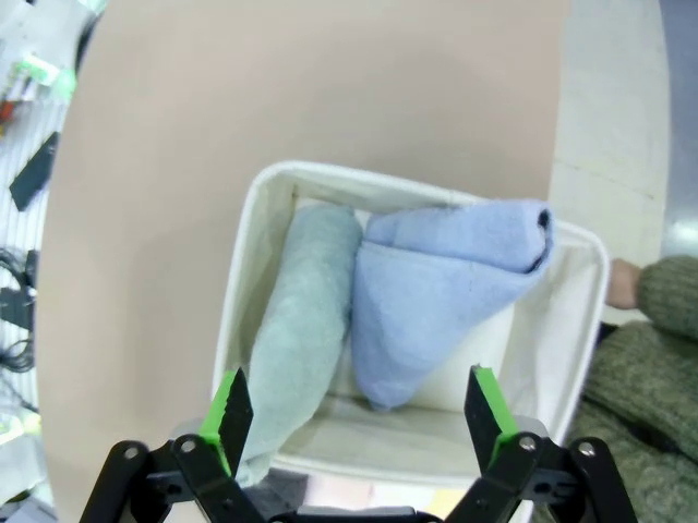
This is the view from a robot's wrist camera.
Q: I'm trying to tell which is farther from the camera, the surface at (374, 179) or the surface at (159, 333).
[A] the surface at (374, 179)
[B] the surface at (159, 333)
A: [B]
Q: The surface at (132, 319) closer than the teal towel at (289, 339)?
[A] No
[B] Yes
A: [A]
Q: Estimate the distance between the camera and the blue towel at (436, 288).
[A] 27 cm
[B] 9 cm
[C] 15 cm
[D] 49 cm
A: [A]
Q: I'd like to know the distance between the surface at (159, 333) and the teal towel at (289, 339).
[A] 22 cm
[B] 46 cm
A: [A]
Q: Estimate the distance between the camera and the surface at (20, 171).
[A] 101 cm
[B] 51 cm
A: [B]
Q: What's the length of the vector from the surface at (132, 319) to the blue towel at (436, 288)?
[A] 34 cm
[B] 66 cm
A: [A]
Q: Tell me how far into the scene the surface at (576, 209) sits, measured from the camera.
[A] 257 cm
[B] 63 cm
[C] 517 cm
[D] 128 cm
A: [D]
